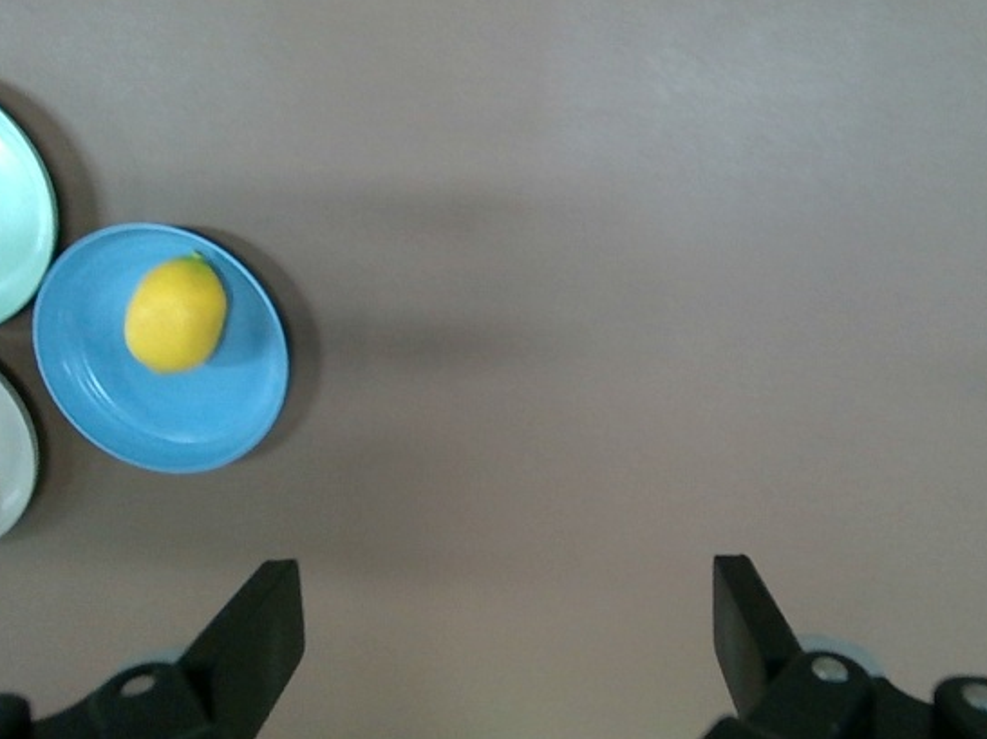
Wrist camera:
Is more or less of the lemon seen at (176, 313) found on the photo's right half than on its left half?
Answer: Less
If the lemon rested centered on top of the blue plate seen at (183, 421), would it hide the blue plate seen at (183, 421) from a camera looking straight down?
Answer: No
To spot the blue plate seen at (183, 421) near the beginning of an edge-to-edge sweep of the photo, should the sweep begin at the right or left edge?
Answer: Left
